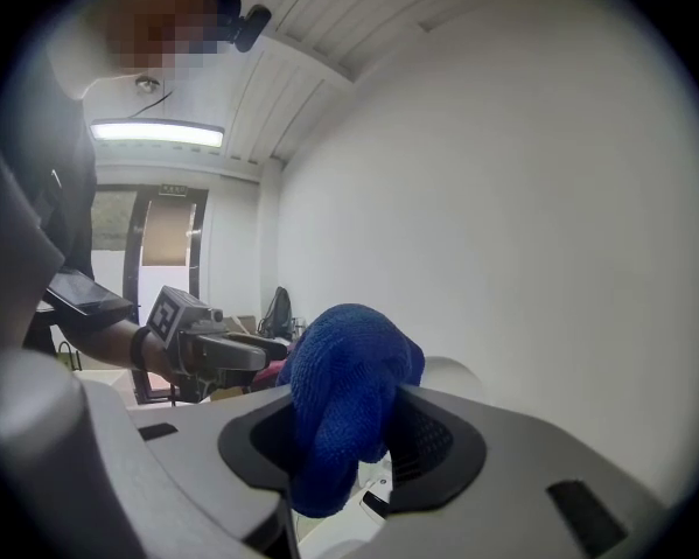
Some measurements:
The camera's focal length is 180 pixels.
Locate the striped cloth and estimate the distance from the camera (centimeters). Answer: no striped cloth in view
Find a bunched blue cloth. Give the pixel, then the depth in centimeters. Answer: (343, 400), 6.4 centimeters
